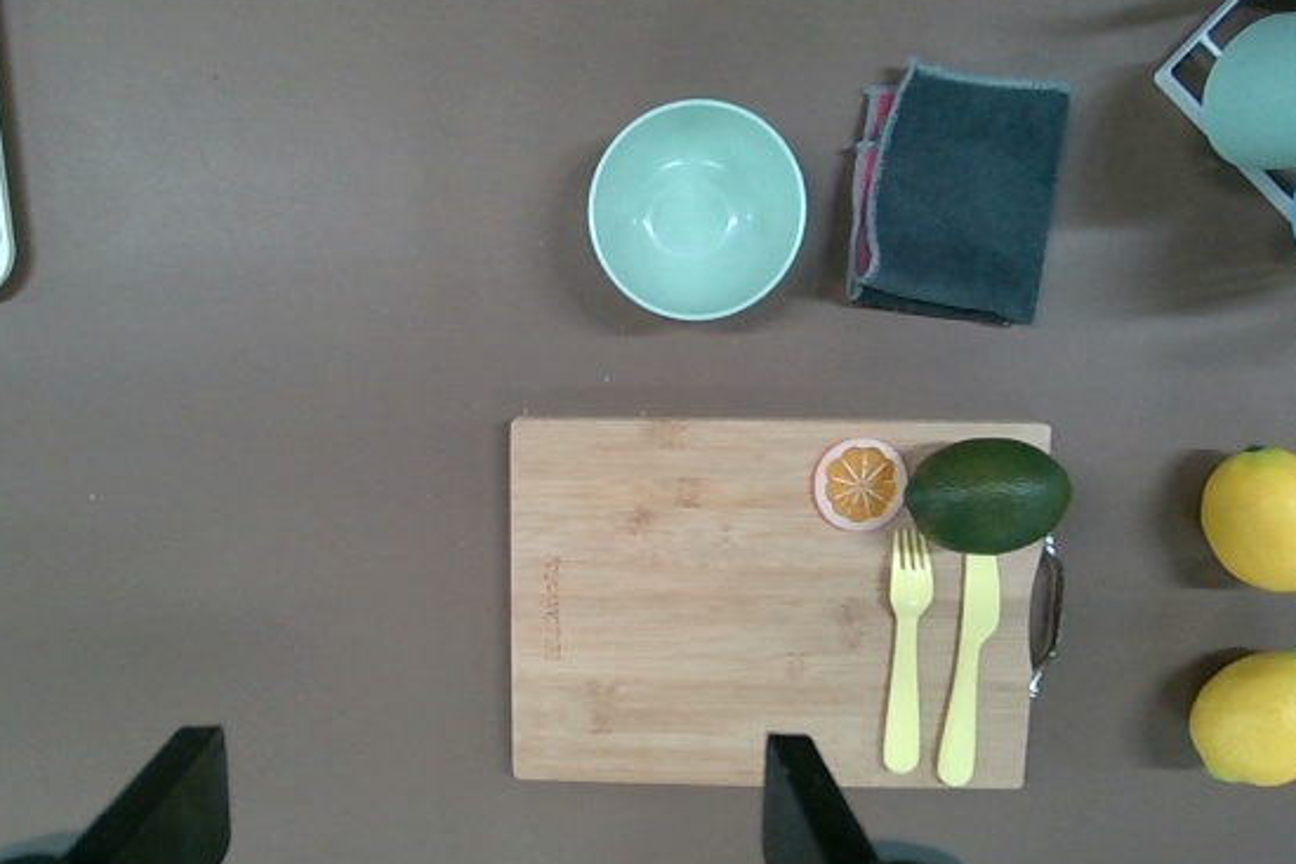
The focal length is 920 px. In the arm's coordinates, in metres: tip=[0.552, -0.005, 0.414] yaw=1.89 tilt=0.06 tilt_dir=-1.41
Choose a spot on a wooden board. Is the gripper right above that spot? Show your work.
Wooden board: at (701, 608)
Where the gripper would land: (578, 449)
Error right in the picture ≈ 0.075 m
Error up in the picture ≈ -0.101 m
Picture right, in the arm's axes = (cos(yaw), sin(yaw)) = (cos(1.89), sin(1.89)) = (-0.314, 0.949)
Picture up, in the arm's axes = (-sin(yaw), cos(yaw)) = (-0.949, -0.314)
Move = error right × picture right + error up × picture up = 0.075 × (-0.314, 0.949) + (-0.101) × (-0.949, -0.314) = (0.072, 0.103) m
New position = tip + move = (0.552, -0.005) + (0.072, 0.103) = (0.624, 0.098) m
Length of the move = √(0.072² + 0.103²) = 0.126 m
Lined up (within 0.02 m)? 0.126 ≥ 0.02, so no
